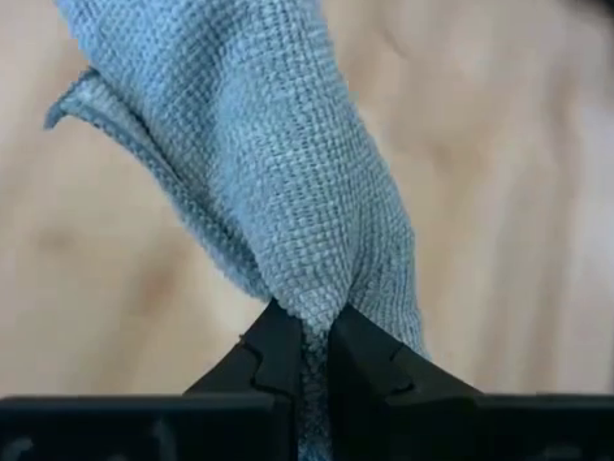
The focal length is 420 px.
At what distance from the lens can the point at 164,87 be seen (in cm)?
10.6

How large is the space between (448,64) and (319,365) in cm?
35.4

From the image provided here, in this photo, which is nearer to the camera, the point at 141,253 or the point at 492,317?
the point at 141,253

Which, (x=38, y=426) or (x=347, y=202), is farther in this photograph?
(x=347, y=202)

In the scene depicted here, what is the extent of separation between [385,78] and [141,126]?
0.277 metres

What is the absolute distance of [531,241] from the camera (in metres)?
0.367

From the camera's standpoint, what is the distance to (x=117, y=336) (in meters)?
0.235

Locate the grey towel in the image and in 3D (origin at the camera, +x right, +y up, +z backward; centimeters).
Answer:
[266, 153], at (-1.0, 1.9, -10.2)

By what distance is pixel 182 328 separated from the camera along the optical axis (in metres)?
0.249

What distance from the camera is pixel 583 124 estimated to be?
0.420 m

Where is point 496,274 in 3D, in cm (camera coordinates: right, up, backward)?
(14.9, -3.5, -34.7)

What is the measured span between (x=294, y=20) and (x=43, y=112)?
0.217 m

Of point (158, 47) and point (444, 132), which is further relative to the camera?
point (444, 132)

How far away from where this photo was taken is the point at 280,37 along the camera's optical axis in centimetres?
10.2

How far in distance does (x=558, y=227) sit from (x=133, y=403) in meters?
0.417

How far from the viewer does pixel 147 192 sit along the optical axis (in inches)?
10.18

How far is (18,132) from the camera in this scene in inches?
9.41

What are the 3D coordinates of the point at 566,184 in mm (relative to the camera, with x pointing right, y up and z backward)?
(230, 41, -395)
